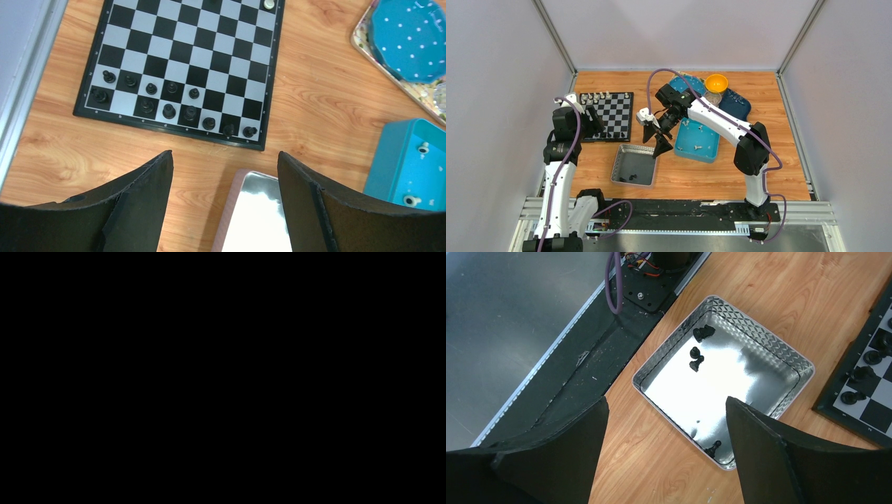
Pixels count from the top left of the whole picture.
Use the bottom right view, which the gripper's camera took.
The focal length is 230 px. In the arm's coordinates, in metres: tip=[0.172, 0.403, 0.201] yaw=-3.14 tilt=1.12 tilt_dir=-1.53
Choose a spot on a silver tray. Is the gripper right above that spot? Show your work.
Silver tray: pixel (762, 331)
Spot straight below the gripper: (675, 419)
Gap right in the image ≈ 0.120 m
Gap up in the image ≈ 0.113 m
Image right, in the arm's axes = (cos(yaw), sin(yaw)) = (cos(-3.14), sin(-3.14)) = (-1.000, -0.002)
Image up, in the arm's axes = (-sin(yaw), cos(yaw)) = (0.002, -1.000)
Move = gap right × image right + gap up × image up = 0.120 × (-1.000, -0.002) + 0.113 × (0.002, -1.000) = (-0.120, -0.113) m
Target = tip + move = (0.172, 0.403) + (-0.120, -0.113) = (0.052, 0.290) m
Length of the move = √((-0.120)² + (-0.113)²) = 0.165 m
Lined up (within 0.02 m)? 0.165 ≥ 0.02, so no
